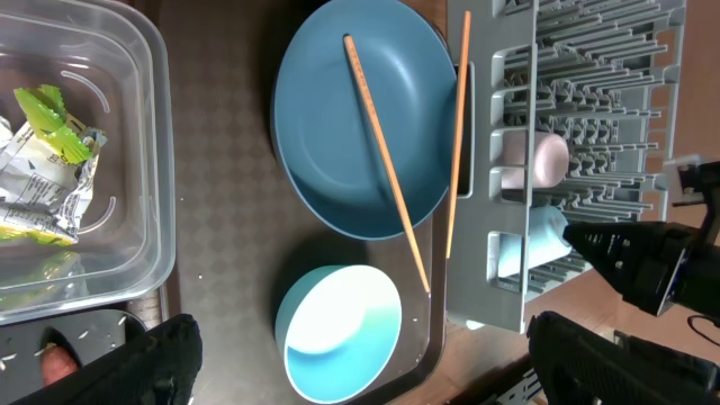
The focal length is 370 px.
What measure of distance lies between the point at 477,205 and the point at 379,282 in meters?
0.154

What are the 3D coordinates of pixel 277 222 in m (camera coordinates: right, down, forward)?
(-0.072, 0.016, 0.309)

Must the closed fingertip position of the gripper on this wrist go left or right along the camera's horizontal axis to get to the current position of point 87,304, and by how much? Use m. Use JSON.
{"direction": "left", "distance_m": 0.121}

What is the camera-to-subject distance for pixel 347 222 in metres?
0.315

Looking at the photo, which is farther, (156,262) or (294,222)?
(294,222)

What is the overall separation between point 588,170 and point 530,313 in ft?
0.883

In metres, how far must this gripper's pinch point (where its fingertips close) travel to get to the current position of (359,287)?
0.249

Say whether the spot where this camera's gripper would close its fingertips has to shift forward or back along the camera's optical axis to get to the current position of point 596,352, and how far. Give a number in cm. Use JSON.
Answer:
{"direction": "back", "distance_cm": 2.6}

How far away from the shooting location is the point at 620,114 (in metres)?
0.669

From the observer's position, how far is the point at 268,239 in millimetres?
306

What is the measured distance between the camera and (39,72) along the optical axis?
210 mm

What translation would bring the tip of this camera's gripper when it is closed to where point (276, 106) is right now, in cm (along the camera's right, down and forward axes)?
(-5.8, -10.0, 15.4)

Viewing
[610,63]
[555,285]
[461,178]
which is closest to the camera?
[461,178]

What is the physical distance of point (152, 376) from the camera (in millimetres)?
75

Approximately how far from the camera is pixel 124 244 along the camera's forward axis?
24.4cm

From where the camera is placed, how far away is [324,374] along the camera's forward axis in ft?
1.075

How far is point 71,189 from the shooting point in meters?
0.217

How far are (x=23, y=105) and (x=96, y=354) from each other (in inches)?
6.37

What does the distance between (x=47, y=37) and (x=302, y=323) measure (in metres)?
0.269

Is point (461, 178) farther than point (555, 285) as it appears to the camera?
No

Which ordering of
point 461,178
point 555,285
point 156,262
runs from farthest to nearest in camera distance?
point 555,285 → point 461,178 → point 156,262

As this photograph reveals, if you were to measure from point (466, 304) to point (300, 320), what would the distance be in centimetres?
20.8

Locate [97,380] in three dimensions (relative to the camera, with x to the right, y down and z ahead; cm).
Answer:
(-4.5, 3.0, 6.1)

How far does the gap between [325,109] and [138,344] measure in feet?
0.896

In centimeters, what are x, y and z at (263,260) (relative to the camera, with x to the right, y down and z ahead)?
(-8.3, 4.8, 30.6)

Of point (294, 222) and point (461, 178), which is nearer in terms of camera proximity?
point (294, 222)

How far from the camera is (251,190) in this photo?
0.293m
